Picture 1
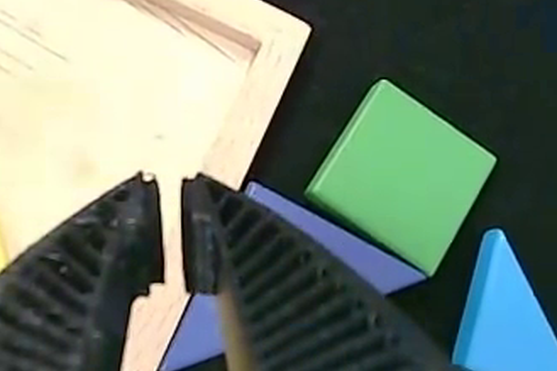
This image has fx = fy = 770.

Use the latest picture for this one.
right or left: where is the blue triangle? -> right
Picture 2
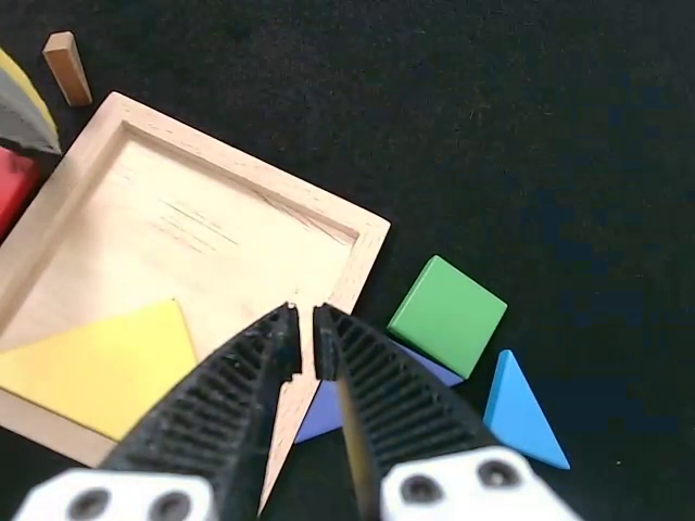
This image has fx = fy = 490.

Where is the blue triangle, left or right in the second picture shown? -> right
